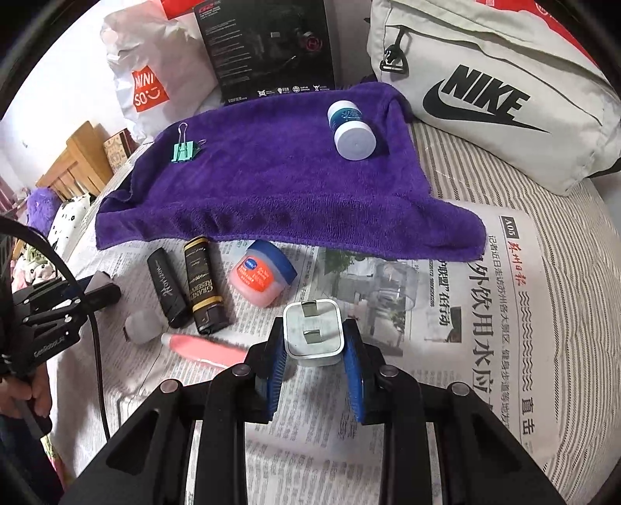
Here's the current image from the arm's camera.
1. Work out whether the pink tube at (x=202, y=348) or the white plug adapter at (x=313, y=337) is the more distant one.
the pink tube
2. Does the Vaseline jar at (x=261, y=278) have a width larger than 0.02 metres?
yes
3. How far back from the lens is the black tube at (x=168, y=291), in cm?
around 15.0 centimetres
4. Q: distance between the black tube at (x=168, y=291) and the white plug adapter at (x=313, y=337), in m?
around 0.116 metres
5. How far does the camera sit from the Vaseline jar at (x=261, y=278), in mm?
around 137 millimetres
